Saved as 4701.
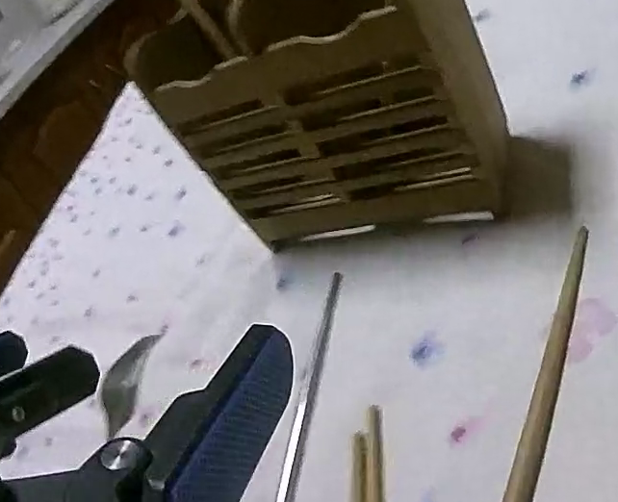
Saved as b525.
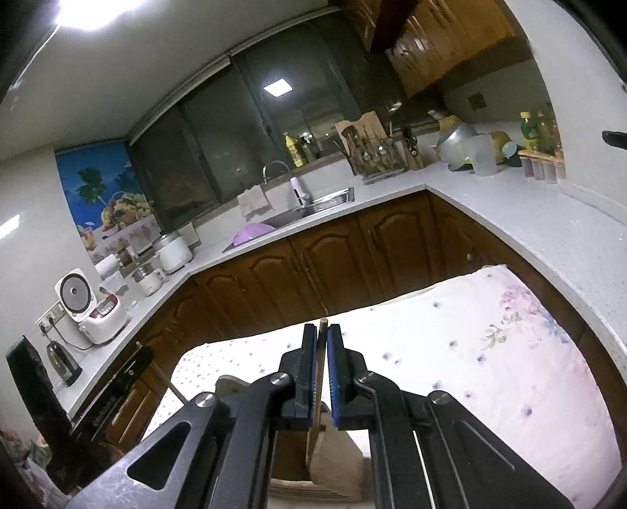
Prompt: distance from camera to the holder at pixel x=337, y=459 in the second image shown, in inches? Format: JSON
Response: {"value_in": 6.0}

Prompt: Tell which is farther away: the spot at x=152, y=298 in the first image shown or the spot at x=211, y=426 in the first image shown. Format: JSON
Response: {"value": "spot at x=152, y=298 in the first image shown"}

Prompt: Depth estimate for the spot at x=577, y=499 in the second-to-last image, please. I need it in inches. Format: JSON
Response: {"value_in": 6.7}

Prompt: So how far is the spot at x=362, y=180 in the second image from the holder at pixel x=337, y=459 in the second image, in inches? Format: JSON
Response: {"value_in": 60.6}

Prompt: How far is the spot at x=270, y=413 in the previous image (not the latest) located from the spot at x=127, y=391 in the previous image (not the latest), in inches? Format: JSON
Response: {"value_in": 9.6}

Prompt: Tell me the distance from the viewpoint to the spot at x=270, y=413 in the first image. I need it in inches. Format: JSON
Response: {"value_in": 4.5}

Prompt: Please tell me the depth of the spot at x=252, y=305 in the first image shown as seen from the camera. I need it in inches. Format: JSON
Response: {"value_in": 12.6}

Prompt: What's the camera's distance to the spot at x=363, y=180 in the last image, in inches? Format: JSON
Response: {"value_in": 55.2}

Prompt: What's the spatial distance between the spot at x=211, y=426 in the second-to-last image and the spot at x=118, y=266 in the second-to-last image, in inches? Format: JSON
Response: {"value_in": 14.1}

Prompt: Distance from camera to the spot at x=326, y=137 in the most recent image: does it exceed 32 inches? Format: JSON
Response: {"value": true}

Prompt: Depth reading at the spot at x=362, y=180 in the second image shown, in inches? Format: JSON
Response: {"value_in": 58.3}

